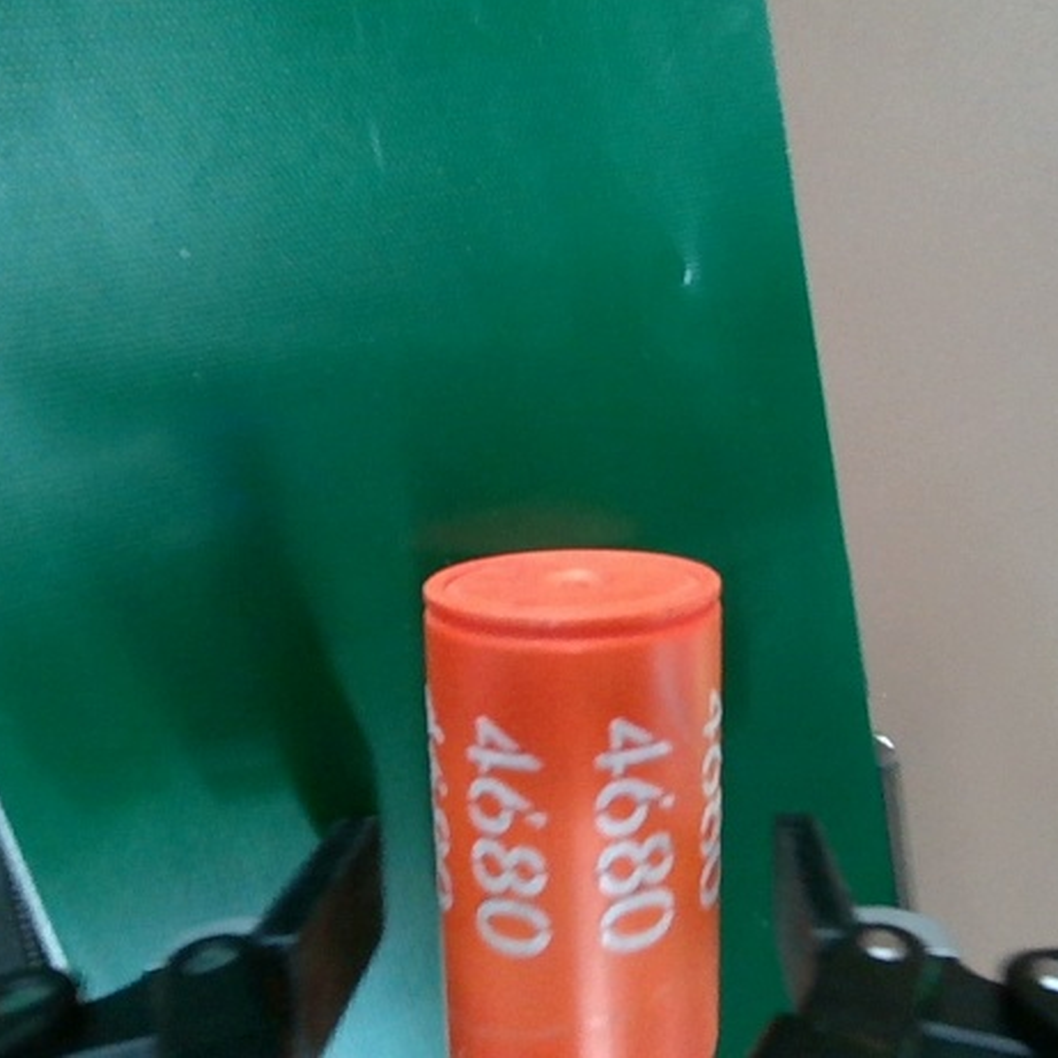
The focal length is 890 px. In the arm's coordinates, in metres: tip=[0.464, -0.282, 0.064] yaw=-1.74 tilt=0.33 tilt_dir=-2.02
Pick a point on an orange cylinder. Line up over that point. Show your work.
Orange cylinder: pixel (570, 657)
Spot straight below the gripper: (580, 853)
Gap right in the image ≈ -0.010 m
Gap up in the image ≈ 0.052 m
Image right, in the arm's axes = (cos(yaw), sin(yaw)) = (cos(-1.74), sin(-1.74)) = (-0.168, -0.986)
Image up, in the arm's axes = (-sin(yaw), cos(yaw)) = (0.986, -0.168)
Move = gap right × image right + gap up × image up = -0.010 × (-0.168, -0.986) + 0.052 × (0.986, -0.168) = (0.053, 0.001) m
Target = tip + move = (0.464, -0.282) + (0.053, 0.001) = (0.517, -0.281) m
Distance to move = √(0.053² + 0.001²) = 0.053 m
Lined up already (within 0.02 m)? 0.053 ≥ 0.02, so no
